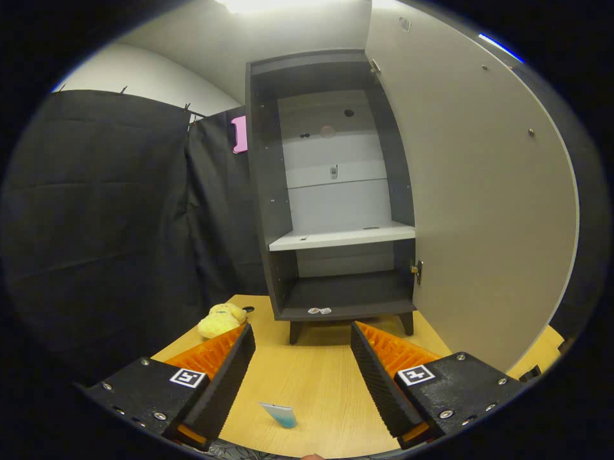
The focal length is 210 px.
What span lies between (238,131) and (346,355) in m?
0.654

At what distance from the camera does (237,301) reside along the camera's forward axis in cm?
33.3

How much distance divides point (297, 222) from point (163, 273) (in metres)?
0.347

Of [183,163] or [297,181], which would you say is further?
[183,163]

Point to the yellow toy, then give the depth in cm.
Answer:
(221, 319), 21.6 cm

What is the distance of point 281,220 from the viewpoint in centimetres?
25.2

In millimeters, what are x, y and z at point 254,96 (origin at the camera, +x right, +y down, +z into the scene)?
(-59, -174, 186)

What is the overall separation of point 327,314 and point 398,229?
119 millimetres

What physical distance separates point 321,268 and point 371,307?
0.124 metres

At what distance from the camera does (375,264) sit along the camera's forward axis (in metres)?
0.283

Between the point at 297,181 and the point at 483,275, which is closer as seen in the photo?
the point at 483,275

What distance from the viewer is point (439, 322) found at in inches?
4.65

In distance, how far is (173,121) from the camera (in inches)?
18.54

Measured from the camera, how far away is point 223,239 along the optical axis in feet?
1.562

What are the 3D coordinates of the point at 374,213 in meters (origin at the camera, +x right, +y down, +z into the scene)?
(0.097, -0.029, 0.291)

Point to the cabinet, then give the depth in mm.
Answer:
(332, 191), 301 mm

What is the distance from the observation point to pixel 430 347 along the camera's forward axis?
0.509 feet

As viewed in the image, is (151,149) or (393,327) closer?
(393,327)

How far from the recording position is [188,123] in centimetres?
54.2
